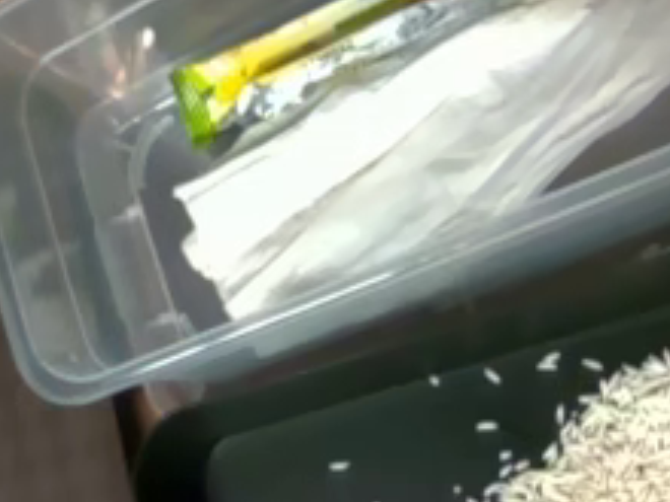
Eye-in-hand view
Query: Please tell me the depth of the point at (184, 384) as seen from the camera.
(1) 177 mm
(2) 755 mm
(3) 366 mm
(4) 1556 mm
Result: (3)
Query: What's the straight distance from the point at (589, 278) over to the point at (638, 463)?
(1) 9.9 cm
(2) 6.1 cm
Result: (2)
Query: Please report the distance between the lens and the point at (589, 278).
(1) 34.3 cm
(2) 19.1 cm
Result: (1)
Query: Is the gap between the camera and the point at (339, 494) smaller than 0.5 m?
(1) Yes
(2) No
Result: (1)
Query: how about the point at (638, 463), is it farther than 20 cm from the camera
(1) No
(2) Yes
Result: (2)
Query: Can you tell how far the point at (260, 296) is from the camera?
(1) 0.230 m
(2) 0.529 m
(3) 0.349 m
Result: (3)
